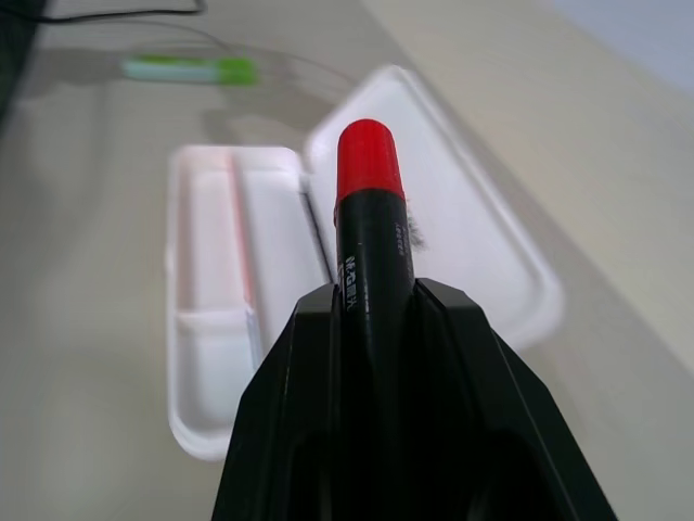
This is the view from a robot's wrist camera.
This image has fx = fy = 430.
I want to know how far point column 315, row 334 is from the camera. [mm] Roughly 71 millimetres from the viewpoint.
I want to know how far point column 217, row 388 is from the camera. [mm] Roughly 207 millimetres from the viewpoint.
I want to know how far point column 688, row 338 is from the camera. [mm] Roughly 285 millimetres from the viewpoint.
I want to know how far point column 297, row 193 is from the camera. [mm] Roughly 317 millimetres from the viewpoint.
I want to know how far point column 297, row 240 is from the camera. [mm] Roughly 286 millimetres from the viewpoint.
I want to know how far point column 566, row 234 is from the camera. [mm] Roughly 347 millimetres from the viewpoint.
